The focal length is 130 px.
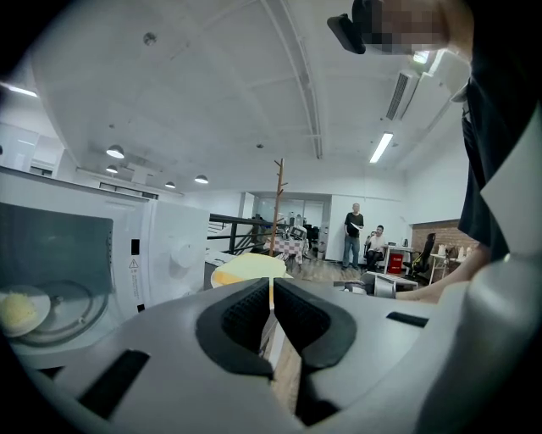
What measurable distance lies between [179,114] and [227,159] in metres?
2.650

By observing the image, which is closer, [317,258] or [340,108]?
[340,108]

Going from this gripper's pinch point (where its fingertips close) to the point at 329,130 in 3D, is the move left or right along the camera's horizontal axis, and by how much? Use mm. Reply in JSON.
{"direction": "right", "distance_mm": 1514}

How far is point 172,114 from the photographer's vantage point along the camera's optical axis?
2.379 m

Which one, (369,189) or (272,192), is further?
(272,192)

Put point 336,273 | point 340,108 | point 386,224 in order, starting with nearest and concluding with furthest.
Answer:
1. point 340,108
2. point 336,273
3. point 386,224

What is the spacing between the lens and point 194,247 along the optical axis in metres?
0.178

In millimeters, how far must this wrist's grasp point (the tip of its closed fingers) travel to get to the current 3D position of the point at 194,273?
167

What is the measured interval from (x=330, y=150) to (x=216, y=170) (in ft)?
15.135

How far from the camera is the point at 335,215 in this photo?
384.0cm

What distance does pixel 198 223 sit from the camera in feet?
0.652

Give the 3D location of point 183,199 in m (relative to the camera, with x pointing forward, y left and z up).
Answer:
(5.802, 4.445, 0.900)

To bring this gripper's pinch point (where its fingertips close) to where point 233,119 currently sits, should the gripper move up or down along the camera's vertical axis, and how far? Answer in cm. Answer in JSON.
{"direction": "up", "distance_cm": 265.3}

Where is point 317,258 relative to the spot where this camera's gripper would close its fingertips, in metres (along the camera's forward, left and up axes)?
(4.080, -1.602, -1.362)

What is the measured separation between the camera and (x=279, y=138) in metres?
3.587

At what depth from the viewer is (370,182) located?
3.442m

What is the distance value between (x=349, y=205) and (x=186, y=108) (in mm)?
5384

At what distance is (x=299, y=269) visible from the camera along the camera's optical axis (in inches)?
113.66

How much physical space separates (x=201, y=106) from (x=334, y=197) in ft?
15.016

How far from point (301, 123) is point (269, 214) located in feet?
12.085

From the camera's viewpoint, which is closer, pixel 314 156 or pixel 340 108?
pixel 340 108

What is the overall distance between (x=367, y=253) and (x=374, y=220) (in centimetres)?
117.1

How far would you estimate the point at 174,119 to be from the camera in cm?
258.9

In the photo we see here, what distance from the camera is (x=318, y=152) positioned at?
3660 millimetres

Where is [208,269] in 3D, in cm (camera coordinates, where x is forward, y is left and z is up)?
(54.6, 29.0, -24.4)

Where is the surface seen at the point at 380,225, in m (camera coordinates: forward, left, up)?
(2.847, -2.973, -0.234)

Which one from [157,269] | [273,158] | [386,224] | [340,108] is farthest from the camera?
[273,158]
